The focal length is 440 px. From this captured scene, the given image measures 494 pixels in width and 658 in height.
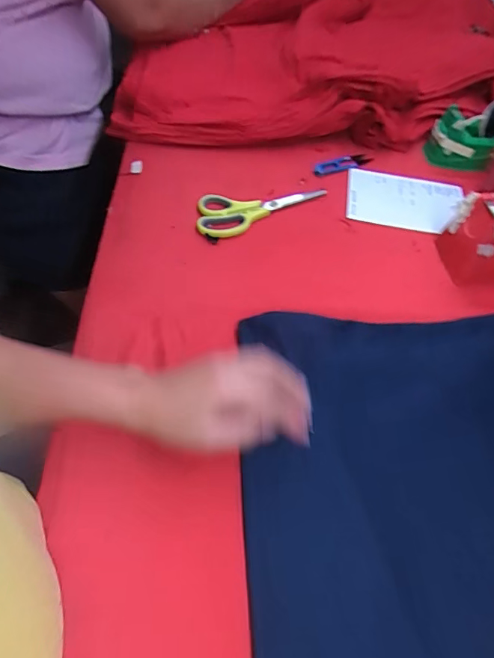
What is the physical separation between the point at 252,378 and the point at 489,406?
27.3 cm

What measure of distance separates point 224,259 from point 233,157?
202 millimetres

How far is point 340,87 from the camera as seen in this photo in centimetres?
63.6

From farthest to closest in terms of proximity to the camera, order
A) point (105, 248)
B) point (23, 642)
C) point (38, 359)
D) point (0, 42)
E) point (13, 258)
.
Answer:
point (13, 258)
point (0, 42)
point (105, 248)
point (38, 359)
point (23, 642)

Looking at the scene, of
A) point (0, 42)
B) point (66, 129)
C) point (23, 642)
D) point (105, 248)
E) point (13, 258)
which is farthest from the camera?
point (13, 258)

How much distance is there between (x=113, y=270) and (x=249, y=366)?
246mm

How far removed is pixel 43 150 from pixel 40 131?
2.9 cm

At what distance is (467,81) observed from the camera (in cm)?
69.5

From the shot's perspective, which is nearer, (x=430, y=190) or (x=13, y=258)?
(x=430, y=190)

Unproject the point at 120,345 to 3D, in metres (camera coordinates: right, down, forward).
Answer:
(-0.135, 0.018, 0.467)

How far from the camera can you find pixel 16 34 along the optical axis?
59.9cm

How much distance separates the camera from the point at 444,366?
45.6 centimetres

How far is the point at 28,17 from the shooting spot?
2.000ft

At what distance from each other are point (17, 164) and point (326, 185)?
47.6cm

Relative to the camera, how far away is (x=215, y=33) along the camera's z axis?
76.3cm

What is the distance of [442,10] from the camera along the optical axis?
2.606 ft

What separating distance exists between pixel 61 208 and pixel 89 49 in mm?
246

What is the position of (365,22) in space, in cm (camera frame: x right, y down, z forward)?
(22.8, -59.0, 83.6)

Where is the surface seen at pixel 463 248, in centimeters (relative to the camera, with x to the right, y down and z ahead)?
(25.5, -9.5, 51.4)

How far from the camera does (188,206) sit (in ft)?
1.88

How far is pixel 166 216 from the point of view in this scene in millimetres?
552

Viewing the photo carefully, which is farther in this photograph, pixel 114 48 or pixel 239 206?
pixel 114 48

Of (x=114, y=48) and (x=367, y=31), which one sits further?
(x=367, y=31)
